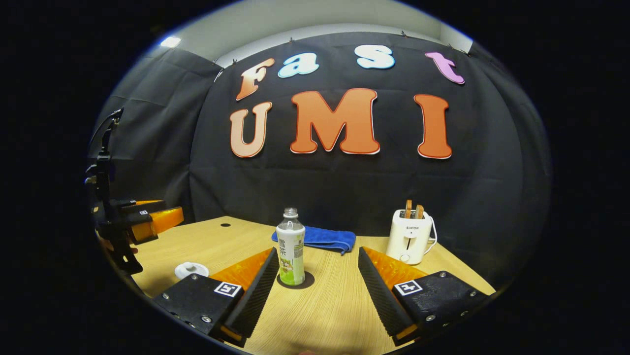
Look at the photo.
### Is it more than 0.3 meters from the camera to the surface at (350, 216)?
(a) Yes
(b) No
(a)

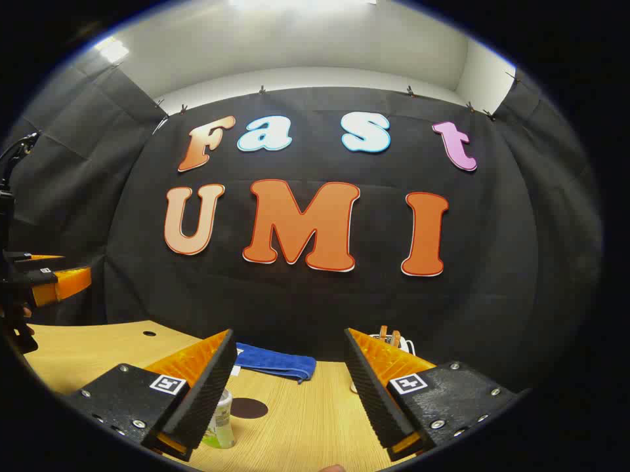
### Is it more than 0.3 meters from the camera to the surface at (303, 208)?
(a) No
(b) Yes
(b)

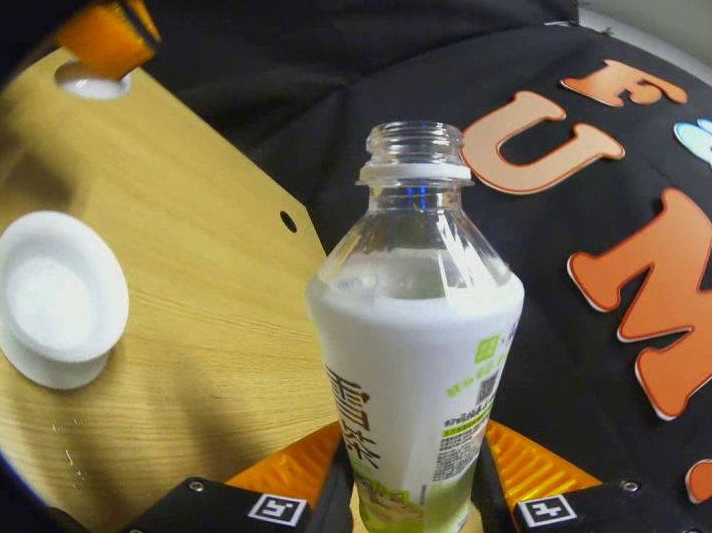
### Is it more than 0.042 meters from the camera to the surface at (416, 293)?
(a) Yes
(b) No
(a)

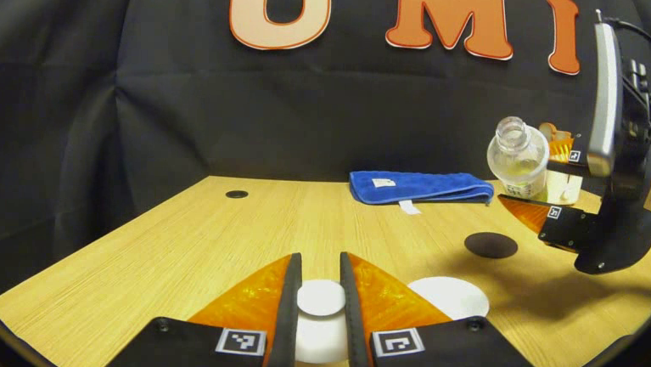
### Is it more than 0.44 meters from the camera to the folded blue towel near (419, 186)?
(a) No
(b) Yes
(b)

